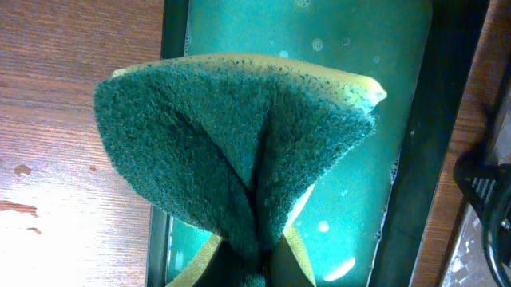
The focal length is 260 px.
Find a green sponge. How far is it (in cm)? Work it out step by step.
Position in the image: (227, 127)
Endpoints: (154, 203), (277, 58)
Span in pixels = √((277 − 154)² + (203 − 58)²) = 190 px
True span ≈ 5.3 cm
Depth = focal length × true span ÷ span in pixels = 260 × 5.3 ÷ 190 = 7.3 cm
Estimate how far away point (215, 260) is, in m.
0.07
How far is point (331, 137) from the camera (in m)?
0.06
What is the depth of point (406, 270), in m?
0.19
